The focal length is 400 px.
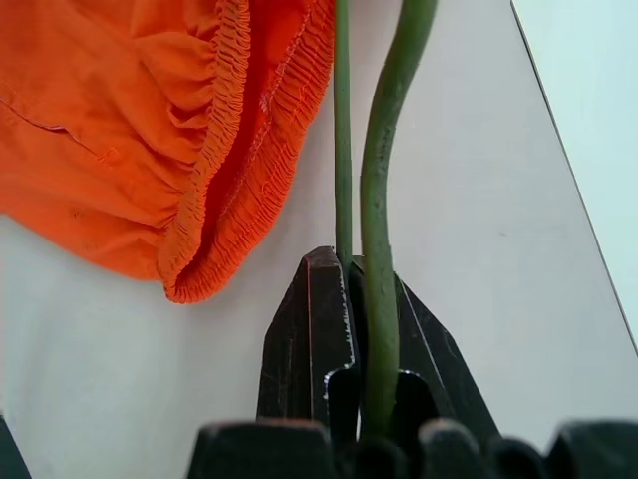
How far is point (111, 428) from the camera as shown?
0.650ft

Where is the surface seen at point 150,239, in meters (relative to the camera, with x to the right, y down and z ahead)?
(-0.065, 0.001, 0.156)

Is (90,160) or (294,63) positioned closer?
(294,63)

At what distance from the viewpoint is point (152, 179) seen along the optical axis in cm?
15.6

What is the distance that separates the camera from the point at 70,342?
0.635 feet

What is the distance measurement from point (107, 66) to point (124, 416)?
0.168 meters

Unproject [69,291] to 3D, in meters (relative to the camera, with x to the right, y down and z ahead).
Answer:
(-0.121, 0.027, 0.193)

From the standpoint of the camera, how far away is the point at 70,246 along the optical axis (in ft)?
0.526

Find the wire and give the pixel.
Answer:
(384, 150)

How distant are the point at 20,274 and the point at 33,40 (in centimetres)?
10.8

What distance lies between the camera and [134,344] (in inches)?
7.91

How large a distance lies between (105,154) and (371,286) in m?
0.138

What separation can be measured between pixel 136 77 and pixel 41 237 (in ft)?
0.307

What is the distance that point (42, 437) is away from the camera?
0.189 m

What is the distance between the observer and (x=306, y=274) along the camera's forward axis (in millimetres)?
73

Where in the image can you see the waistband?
[233, 139]

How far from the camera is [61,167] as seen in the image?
159 millimetres

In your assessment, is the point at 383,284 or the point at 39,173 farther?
the point at 39,173

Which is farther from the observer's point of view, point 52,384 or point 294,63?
point 52,384
